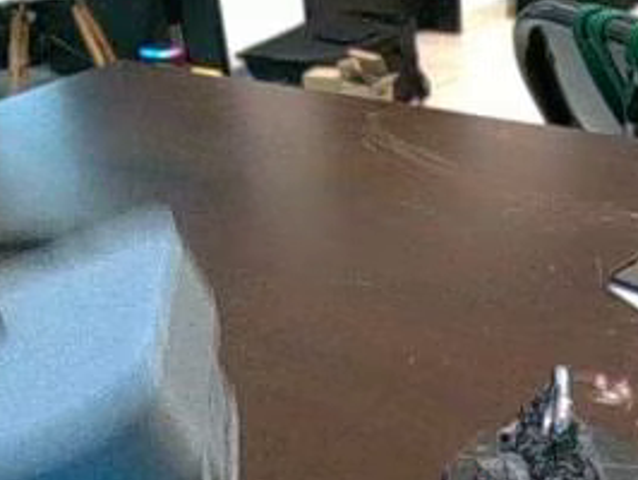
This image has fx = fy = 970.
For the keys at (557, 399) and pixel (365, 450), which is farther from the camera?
pixel (365, 450)
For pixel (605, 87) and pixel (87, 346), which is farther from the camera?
pixel (605, 87)
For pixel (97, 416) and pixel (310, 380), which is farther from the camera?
pixel (310, 380)
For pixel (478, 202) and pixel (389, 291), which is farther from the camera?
pixel (478, 202)
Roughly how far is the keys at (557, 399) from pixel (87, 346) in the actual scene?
5 centimeters
